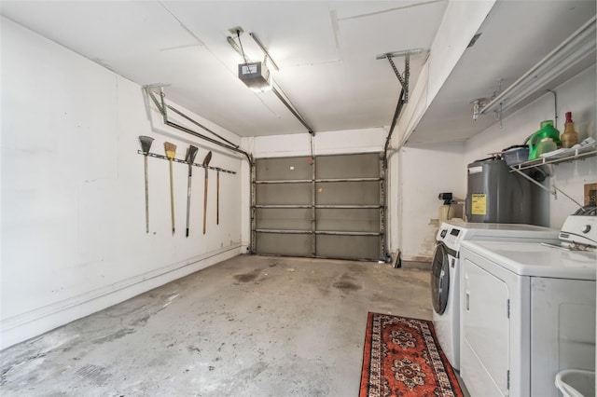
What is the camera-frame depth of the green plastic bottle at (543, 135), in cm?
172.7
